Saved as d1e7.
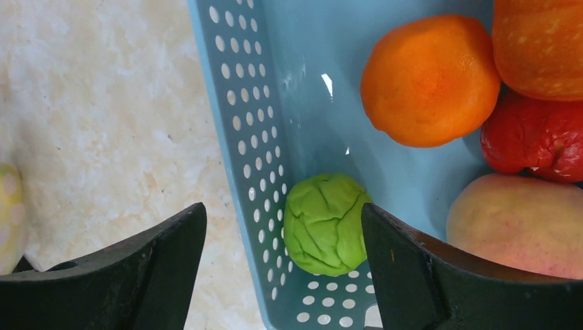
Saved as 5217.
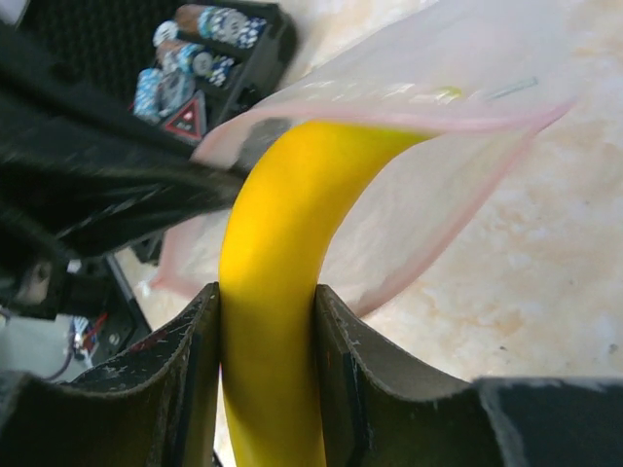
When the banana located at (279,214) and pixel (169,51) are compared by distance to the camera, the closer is the banana located at (279,214).
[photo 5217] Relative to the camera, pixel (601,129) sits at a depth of 297 millimetres.
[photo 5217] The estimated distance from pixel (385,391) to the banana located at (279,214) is 74 millimetres.
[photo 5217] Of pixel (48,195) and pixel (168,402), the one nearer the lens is pixel (168,402).
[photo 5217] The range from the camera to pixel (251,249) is 126 millimetres.
